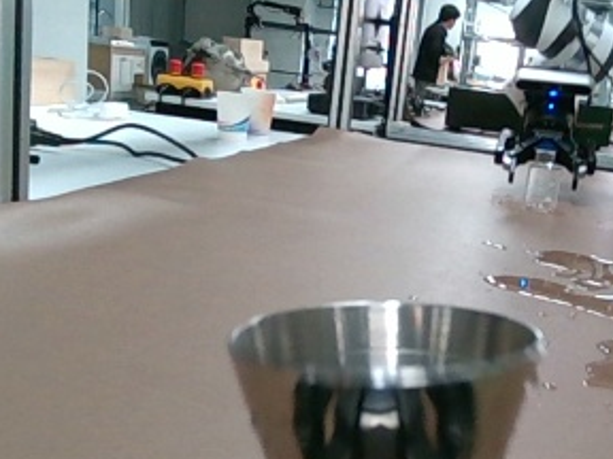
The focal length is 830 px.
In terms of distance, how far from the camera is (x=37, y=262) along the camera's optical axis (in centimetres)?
58.1

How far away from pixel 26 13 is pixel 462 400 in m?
0.604

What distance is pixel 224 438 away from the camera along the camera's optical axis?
1.148ft

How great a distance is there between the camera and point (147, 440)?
344 millimetres

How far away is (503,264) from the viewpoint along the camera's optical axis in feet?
2.362

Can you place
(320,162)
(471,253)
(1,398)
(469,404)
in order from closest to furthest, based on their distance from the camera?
(469,404) < (1,398) < (471,253) < (320,162)

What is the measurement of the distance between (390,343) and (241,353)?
3.4 cm

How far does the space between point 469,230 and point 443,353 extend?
2.428 feet

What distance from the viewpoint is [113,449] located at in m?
0.334

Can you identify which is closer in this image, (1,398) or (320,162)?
(1,398)

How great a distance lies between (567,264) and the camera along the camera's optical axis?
0.747 m

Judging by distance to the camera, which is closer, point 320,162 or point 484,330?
point 484,330

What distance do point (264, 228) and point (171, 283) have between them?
210mm

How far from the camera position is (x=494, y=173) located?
55.83 inches

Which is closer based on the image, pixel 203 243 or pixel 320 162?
pixel 203 243

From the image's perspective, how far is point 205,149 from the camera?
1.335 meters

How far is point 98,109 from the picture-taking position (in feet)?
5.980

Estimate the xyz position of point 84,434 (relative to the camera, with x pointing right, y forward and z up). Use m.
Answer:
(-0.088, 0.345, -0.083)

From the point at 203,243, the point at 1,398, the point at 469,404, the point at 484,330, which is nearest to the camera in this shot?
the point at 469,404

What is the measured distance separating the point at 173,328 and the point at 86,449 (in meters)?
0.153

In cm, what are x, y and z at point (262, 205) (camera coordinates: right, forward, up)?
(-4.3, 89.3, 2.5)

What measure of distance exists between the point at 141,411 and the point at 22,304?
6.24 inches

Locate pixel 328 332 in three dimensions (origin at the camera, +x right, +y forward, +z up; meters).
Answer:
(0.004, 0.140, -0.017)
